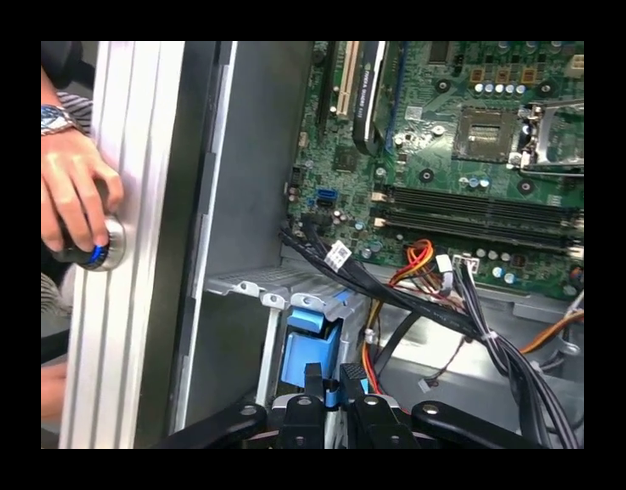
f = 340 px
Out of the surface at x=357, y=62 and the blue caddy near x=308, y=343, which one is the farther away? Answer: For the surface at x=357, y=62 versus the blue caddy near x=308, y=343, the deeper object is the surface at x=357, y=62.
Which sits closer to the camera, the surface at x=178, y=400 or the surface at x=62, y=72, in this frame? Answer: Of the two, the surface at x=178, y=400 and the surface at x=62, y=72, the one nearest the camera is the surface at x=178, y=400.
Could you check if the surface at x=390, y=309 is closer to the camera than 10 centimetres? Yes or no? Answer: No
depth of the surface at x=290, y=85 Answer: The surface at x=290, y=85 appears at a camera distance of 28.5 centimetres.
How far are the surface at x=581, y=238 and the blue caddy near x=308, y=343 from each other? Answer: The surface at x=581, y=238 and the blue caddy near x=308, y=343 sit about 21.0 centimetres from each other.
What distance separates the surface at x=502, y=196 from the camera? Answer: The range from the camera to the surface at x=502, y=196 is 26.5 centimetres.
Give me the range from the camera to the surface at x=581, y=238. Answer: The surface at x=581, y=238 has a depth from the camera of 23.5 centimetres.
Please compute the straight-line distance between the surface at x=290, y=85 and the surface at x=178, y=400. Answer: Taking depth into account, the surface at x=290, y=85 and the surface at x=178, y=400 are 25.0 centimetres apart.
